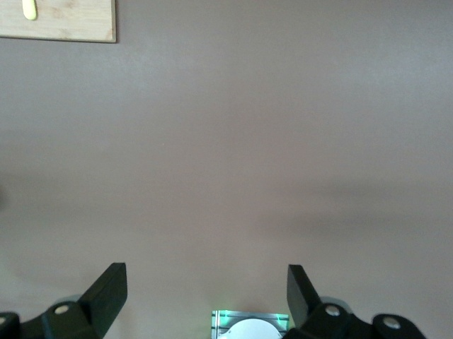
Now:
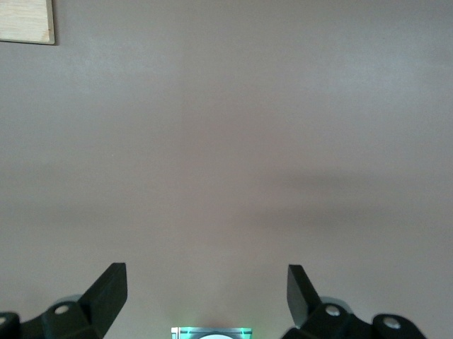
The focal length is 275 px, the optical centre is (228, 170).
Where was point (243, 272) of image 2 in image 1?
[282, 259]
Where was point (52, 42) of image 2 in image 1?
[114, 40]
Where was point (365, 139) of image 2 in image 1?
[407, 129]
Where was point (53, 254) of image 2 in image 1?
[106, 236]
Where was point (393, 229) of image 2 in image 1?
[435, 221]
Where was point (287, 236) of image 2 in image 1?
[326, 225]
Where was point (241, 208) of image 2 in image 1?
[282, 196]
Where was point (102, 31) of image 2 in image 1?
[158, 29]
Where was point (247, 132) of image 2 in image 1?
[290, 122]
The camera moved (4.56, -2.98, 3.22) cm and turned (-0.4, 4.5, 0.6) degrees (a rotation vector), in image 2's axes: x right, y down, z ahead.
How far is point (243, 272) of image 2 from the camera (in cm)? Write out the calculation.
Match in image 1: (282, 259)
Lens distortion: small
Corrected for the turn = (282, 259) rotated by (0.4, -4.5, -0.6) degrees = (261, 255)
Parallax in x = 261 - 243 = 18 px
Pixels from centre = 261 - 228 = 33 px
Depth = (focal length · move right - pixels from centre · move ahead) / parallax = (275 · 4.56 - 33 · 3.22) / 18 = (1254 - 106.26) / 18 = 1147.74 / 18 = 63.8 cm
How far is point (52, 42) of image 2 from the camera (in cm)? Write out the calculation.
Match in image 1: (114, 40)
Lens distortion: small
Corrected for the turn = (114, 40) rotated by (0.4, -4.5, -0.6) degrees = (86, 34)
Parallax in x = 86 - 52 = 34 px
Pixels from centre = 86 - 228 = -142 px
Depth = (focal length · move right - pixels from centre · move ahead) / parallax = (275 · 4.56 - (-142) · 3.22) / 34 = (1254 - (-457.24)) / 34 = 1711.24 / 34 = 50.3 cm
